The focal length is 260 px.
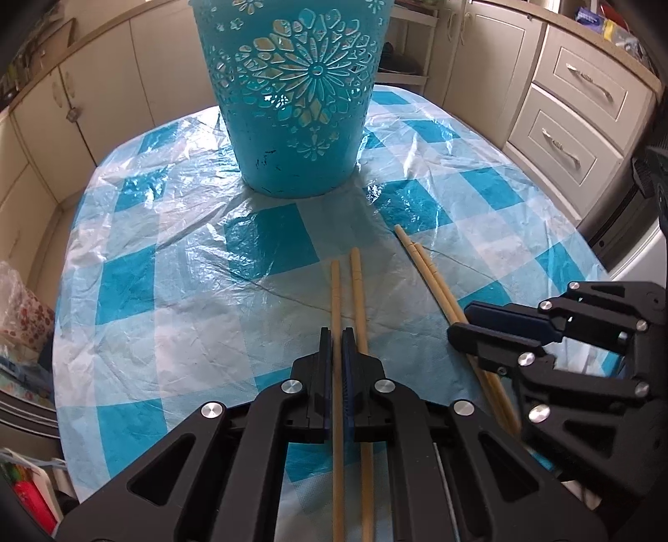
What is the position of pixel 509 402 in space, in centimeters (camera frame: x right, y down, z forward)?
(9.7, 7.2, 10.2)

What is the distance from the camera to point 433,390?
113 millimetres

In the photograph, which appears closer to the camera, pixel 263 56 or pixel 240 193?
pixel 263 56

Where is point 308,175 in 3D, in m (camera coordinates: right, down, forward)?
(-0.016, -0.067, 0.171)

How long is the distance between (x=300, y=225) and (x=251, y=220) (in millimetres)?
35

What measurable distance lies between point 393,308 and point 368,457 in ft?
0.265

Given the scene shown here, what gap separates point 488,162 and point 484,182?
4.8cm

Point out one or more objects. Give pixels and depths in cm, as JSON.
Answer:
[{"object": "turquoise perforated basket", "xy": [292, 96], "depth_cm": 11.6}, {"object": "bench", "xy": [125, 292], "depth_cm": 13.3}]

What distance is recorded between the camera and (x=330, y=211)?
181 millimetres

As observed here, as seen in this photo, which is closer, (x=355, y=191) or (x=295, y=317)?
(x=295, y=317)

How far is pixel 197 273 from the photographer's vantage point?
5.77 inches

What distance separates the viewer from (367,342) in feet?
0.421

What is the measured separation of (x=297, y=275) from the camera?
0.150m

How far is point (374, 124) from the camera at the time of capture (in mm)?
264

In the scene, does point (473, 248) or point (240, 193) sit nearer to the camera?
point (473, 248)

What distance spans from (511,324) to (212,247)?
0.605 ft

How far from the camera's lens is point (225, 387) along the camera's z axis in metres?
0.111

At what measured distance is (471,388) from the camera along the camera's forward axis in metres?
0.113
